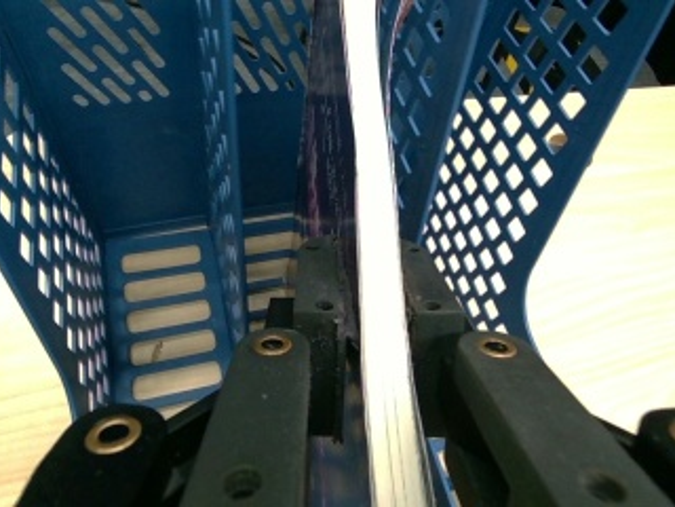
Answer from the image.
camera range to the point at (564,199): 23.6 cm.
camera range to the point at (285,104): 28.3 cm.
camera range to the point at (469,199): 31.1 cm.
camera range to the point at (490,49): 26.8 cm.
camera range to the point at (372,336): 7.3 cm.
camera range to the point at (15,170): 17.8 cm.
